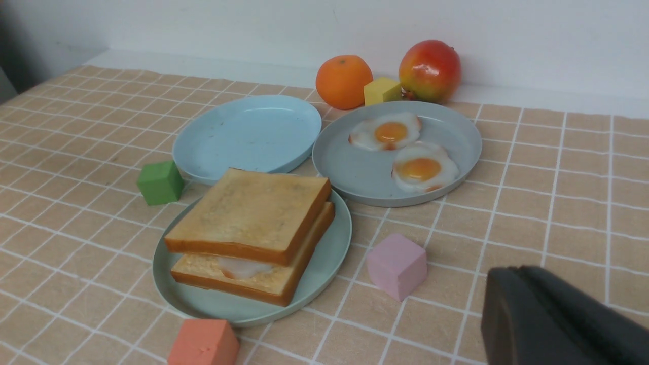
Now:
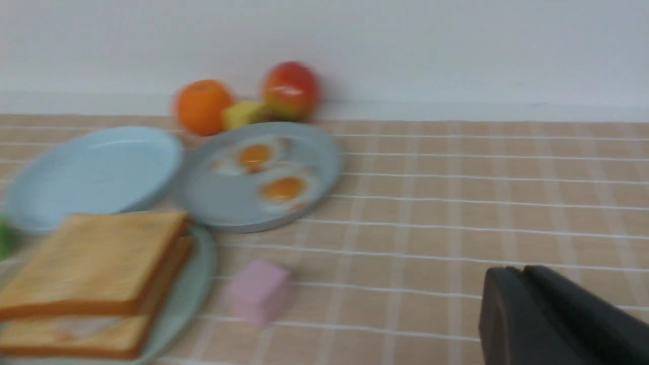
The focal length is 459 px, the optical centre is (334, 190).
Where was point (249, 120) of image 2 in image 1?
[388, 98]
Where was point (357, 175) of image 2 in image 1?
[496, 163]
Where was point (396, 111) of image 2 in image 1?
[543, 101]
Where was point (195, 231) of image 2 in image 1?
[333, 198]
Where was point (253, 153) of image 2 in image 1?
[389, 130]
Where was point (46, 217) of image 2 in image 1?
[205, 169]
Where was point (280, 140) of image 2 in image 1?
[416, 119]
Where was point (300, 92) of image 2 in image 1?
[440, 73]
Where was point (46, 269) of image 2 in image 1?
[212, 214]
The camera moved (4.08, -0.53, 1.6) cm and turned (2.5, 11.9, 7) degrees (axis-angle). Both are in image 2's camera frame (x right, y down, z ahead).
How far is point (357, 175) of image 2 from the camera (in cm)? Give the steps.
In image 1: (496, 163)
Lens distortion: small
With the camera's turn undone = (496, 163) rotated by (-2.5, -11.9, -7) degrees = (392, 171)
Disparity in x = 392 − 357 = 35 px
Pixels from centre = 392 − 334 = 58 px
Depth = (focal length × move right − pixels from centre × move ahead) ÷ disparity = (459 × 4.08 − 58 × 1.6) ÷ 35 = (1872.72 − 92.8) ÷ 35 = 1779.92 ÷ 35 = 50.9 cm
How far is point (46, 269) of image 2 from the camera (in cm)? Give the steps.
In image 1: (212, 214)
Lens distortion: small
With the camera's turn undone = (212, 214) rotated by (-2.5, -11.9, -7) degrees = (107, 259)
Disparity in x = 107 − 46 = 61 px
Pixels from centre = 107 − 334 = -227 px
Depth = (focal length × move right − pixels from centre × move ahead) ÷ disparity = (459 × 4.08 − (-227) × 1.6) ÷ 61 = (1872.72 − (-363.2)) ÷ 61 = 2235.92 ÷ 61 = 36.7 cm
